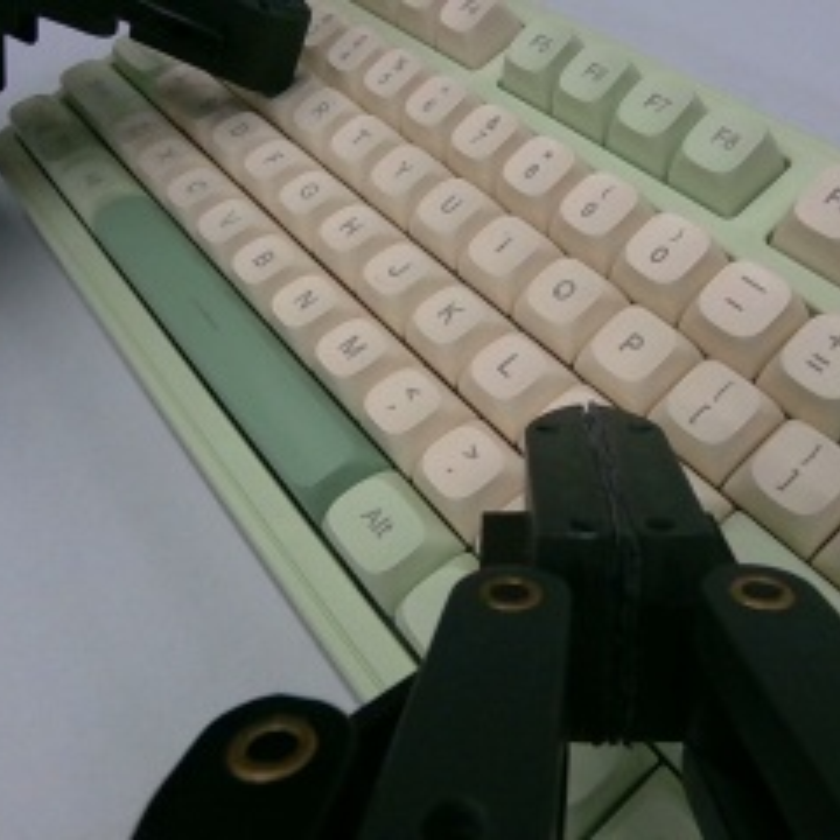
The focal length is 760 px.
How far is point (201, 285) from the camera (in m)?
0.18
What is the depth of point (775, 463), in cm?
12.4
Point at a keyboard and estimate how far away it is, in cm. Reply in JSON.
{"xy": [414, 253], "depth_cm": 16.6}
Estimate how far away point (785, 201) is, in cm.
15.5
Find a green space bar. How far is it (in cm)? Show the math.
Position in the image: (302, 432)
Opposite edges: (199, 374), (262, 324)
Apparent size = √((262 − 199)² + (374 − 324)²) = 80 px
Physical size ≈ 1.7 cm
Depth = focal length × physical size / apparent size = 760 × 1.7 / 80 = 16.1 cm
